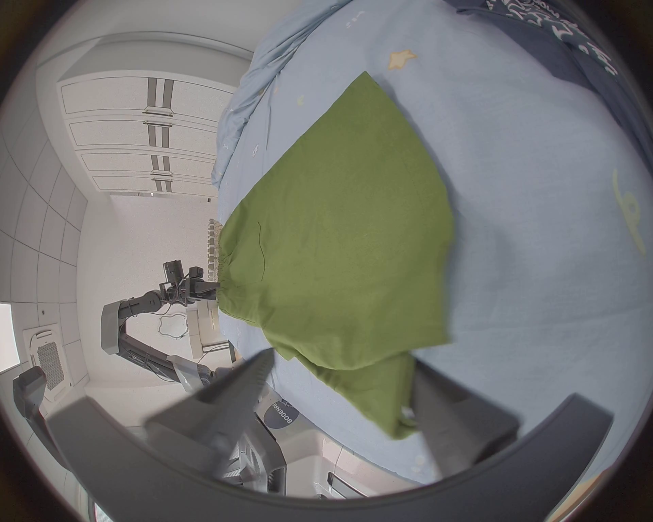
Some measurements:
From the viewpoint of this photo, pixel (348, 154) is 0.16 m away.
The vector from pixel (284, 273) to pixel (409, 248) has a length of 0.18 m.
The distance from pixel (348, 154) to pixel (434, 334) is 0.18 m.
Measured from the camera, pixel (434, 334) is 0.10 m away.
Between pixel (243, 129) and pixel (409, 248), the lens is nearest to pixel (409, 248).
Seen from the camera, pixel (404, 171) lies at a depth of 0.12 m.
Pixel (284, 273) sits 0.25 m from the camera.
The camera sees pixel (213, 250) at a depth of 0.53 m.
